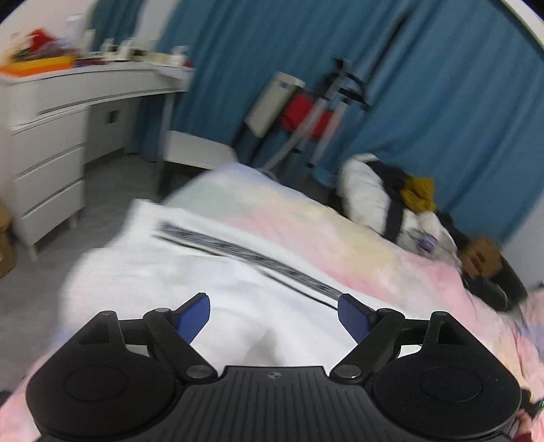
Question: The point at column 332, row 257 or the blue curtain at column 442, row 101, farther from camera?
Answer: the blue curtain at column 442, row 101

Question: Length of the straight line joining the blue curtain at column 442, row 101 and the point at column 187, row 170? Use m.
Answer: roughly 1.633 metres

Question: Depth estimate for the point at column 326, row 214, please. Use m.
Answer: roughly 0.690 metres

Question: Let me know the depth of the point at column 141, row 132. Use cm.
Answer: roughly 164.1 centimetres

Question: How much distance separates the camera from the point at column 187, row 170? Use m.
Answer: roughly 1.206 metres

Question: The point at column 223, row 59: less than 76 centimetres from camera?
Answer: no

